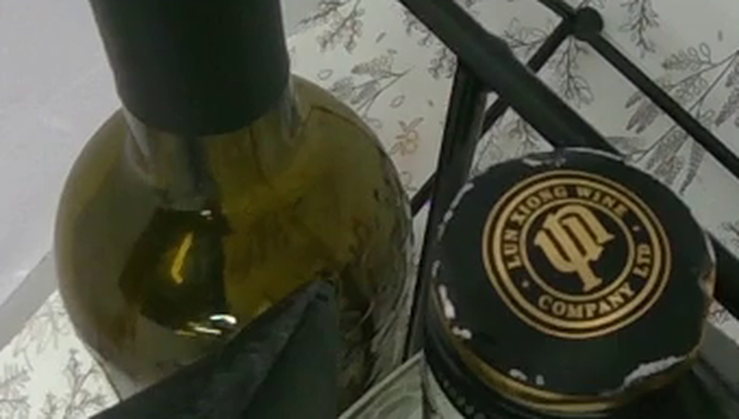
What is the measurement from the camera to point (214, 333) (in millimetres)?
185

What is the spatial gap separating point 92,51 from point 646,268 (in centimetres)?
32.3

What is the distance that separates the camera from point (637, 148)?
1.027 ft

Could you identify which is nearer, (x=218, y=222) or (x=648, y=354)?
(x=648, y=354)

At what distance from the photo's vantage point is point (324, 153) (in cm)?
18.4

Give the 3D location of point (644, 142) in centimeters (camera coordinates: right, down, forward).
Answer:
(9.4, -2.3, 31.2)

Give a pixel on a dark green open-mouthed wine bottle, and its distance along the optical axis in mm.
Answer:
(207,198), 172 mm

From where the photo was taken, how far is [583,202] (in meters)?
0.10

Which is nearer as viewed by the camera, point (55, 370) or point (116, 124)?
point (116, 124)

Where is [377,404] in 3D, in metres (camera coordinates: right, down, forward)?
(0.002, 0.035, 0.169)

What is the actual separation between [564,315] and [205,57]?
0.08m

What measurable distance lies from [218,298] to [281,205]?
0.02 metres

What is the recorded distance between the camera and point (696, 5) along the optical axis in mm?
303

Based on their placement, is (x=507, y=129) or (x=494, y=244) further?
(x=507, y=129)

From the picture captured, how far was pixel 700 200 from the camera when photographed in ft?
0.98

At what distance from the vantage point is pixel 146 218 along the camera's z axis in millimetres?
178

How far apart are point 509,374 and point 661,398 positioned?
0.059ft

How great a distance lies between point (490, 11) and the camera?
1.106 feet

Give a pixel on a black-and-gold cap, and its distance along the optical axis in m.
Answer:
(570, 274), 0.092 m
